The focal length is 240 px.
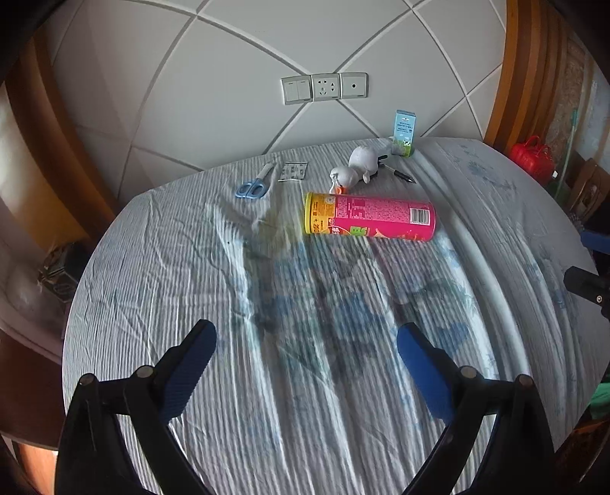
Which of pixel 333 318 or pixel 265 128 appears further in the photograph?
pixel 265 128

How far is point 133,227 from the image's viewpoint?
46.8 centimetres

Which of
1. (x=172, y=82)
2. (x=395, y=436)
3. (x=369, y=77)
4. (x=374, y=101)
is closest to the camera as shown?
(x=395, y=436)

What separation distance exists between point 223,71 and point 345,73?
1.118ft

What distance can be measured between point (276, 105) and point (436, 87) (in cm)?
57.1

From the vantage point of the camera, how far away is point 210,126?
0.57m

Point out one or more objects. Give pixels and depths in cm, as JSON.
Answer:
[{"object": "pink canister", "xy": [369, 222], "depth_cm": 34.2}, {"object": "bed", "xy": [151, 267], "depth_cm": 39.0}]

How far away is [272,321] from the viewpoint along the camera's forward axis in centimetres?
31.7

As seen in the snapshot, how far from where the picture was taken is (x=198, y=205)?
1.571 ft

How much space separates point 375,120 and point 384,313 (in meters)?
0.66

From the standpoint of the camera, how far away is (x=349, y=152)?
21.75 inches

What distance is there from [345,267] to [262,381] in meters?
0.21

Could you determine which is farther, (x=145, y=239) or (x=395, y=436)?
(x=145, y=239)

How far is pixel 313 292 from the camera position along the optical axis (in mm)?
336

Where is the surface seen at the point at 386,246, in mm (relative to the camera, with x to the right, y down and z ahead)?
(136, -18, 374)

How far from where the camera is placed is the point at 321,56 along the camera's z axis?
46.6 centimetres

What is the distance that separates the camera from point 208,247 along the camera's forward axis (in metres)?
0.40

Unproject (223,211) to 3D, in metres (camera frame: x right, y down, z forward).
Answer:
(-0.165, -0.095, 0.453)
